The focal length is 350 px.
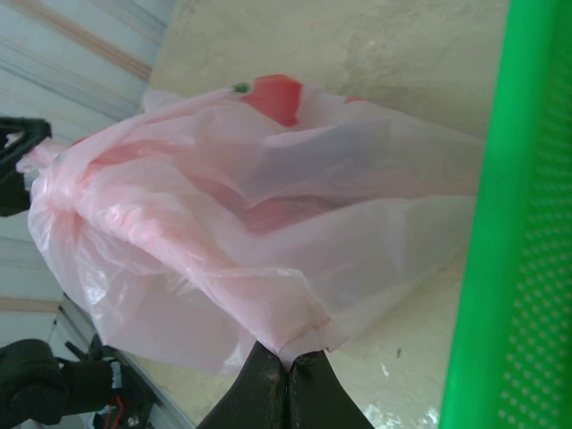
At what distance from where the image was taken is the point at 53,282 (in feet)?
2.31

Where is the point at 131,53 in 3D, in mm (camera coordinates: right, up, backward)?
(-322, 336, -739)

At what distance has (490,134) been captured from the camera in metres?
0.15

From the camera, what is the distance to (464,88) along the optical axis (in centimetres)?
26.6

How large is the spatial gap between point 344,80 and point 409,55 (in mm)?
67

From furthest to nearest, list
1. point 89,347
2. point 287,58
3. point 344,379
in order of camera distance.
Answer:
point 89,347
point 287,58
point 344,379

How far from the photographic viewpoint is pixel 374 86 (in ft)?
1.06

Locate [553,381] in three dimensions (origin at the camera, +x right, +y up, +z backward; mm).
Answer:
(129, -81, -167)

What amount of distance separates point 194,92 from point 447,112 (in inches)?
16.00

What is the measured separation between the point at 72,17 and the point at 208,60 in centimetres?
32.4

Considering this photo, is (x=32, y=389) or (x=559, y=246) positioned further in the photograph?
(x=32, y=389)

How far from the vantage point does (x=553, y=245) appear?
0.538ft

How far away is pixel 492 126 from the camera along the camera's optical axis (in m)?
0.15

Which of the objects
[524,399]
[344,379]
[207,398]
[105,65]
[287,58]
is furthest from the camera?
[105,65]

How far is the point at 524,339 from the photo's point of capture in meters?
0.15

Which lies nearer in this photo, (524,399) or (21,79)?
(524,399)

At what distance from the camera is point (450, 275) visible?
23.9 cm

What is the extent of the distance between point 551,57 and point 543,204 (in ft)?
0.21

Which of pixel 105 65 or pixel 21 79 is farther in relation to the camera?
pixel 105 65

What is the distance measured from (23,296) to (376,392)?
707 millimetres

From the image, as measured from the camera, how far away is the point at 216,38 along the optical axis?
555 mm

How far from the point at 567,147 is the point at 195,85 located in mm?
509

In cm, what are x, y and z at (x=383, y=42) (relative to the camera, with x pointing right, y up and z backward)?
(9.4, 15.9, -32.8)
